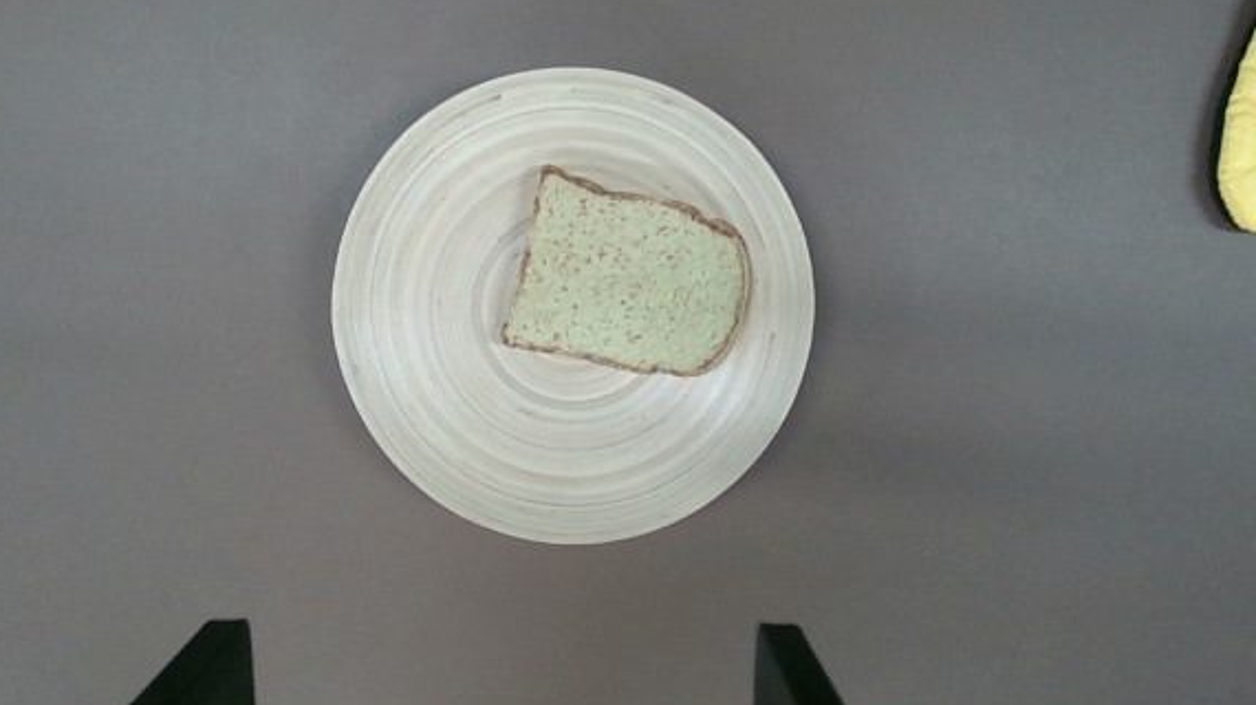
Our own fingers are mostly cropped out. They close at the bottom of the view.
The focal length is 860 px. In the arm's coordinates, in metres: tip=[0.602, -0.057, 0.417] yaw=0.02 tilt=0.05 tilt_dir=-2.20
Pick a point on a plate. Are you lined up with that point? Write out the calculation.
Plate: at (441, 366)
Spot straight below the gripper: (561, 364)
Error right in the image: about -0.079 m
Error up in the image: about 0.002 m
Image right, in the arm's axes = (cos(yaw), sin(yaw)) = (cos(0.02), sin(0.02)) = (1.000, 0.020)
Image up, in the arm's axes = (-sin(yaw), cos(yaw)) = (-0.020, 1.000)
Move = error right * image right + error up * image up = -0.079 * (1.000, 0.020) + 0.002 * (-0.020, 1.000) = (-0.079, 0.000) m
Goal = tip + move = (0.602, -0.057) + (-0.079, 0.000) = (0.523, -0.057) m
Distance to move = sqrt((-0.079)^2 + 0.000^2) = 0.079 m
Lined up (within 0.02 m)? 0.079 >= 0.02, so no
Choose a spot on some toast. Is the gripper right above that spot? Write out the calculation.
Toast: at (629, 274)
Spot straight below the gripper: (561, 364)
Error right in the image: about 0.044 m
Error up in the image: about 0.061 m
Image right, in the arm's axes = (cos(yaw), sin(yaw)) = (cos(0.02), sin(0.02)) = (1.000, 0.020)
Image up, in the arm's axes = (-sin(yaw), cos(yaw)) = (-0.020, 1.000)
Move = error right * image right + error up * image up = 0.044 * (1.000, 0.020) + 0.061 * (-0.020, 1.000) = (0.043, 0.062) m
Goal = tip + move = (0.602, -0.057) + (0.043, 0.062) = (0.645, 0.005) m
Distance to move = sqrt(0.043^2 + 0.062^2) = 0.075 m
Lined up (within 0.02 m)? 0.075 >= 0.02, so no
